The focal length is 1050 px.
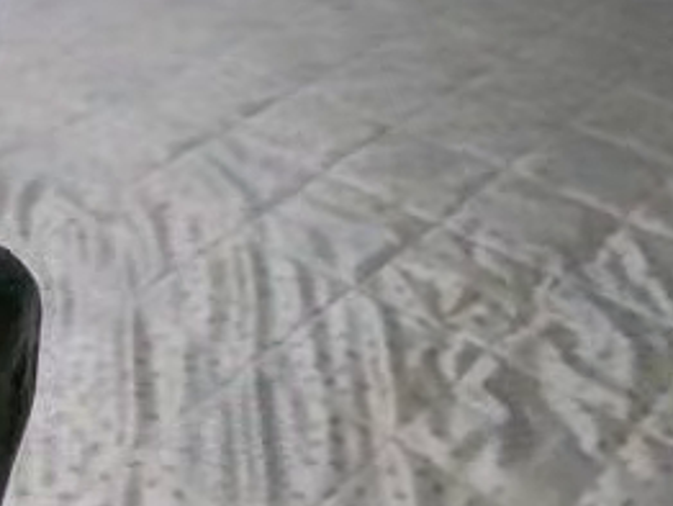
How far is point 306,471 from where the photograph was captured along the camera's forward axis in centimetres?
52.2

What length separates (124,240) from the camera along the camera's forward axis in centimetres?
66.3

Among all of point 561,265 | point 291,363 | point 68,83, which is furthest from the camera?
point 68,83

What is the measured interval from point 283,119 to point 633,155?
10.37 inches

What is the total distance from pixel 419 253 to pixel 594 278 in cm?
11.0

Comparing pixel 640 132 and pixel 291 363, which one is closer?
pixel 291 363

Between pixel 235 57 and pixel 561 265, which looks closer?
pixel 561 265

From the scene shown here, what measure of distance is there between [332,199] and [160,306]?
157mm

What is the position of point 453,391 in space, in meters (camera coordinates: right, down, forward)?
(0.064, 0.076, 0.575)

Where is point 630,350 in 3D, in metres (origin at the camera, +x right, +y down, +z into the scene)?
(0.170, 0.057, 0.610)

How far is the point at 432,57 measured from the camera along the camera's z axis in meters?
0.894

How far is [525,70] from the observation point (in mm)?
885

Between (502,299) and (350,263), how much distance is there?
9.6 centimetres

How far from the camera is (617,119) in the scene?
83.1 cm

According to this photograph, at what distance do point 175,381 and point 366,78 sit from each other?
376 millimetres

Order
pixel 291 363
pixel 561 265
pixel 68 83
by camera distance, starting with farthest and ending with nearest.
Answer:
pixel 68 83
pixel 561 265
pixel 291 363

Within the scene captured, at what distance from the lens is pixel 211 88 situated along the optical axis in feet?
2.707

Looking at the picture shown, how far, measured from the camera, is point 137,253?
654 millimetres

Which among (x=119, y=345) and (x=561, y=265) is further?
(x=561, y=265)

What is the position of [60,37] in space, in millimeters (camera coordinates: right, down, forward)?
(-234, -182, 879)

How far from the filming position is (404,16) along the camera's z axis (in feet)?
3.124

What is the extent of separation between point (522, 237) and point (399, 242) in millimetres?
83

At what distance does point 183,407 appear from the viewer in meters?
0.550
